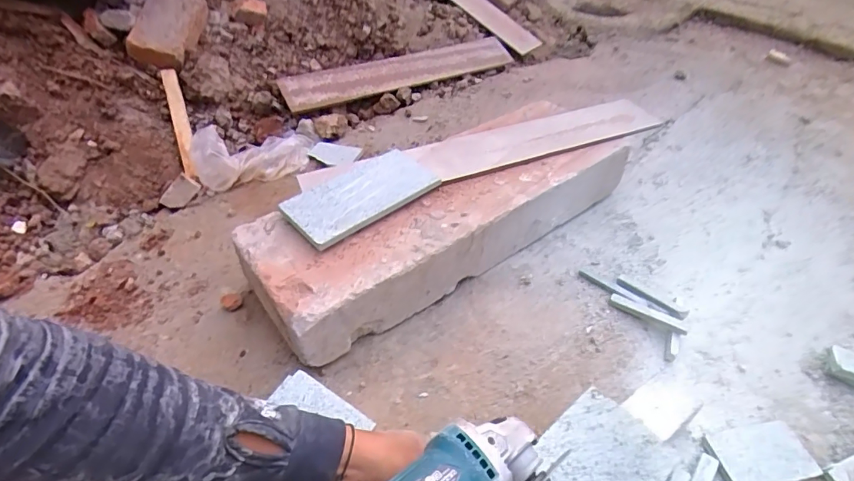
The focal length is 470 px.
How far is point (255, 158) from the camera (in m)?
0.867
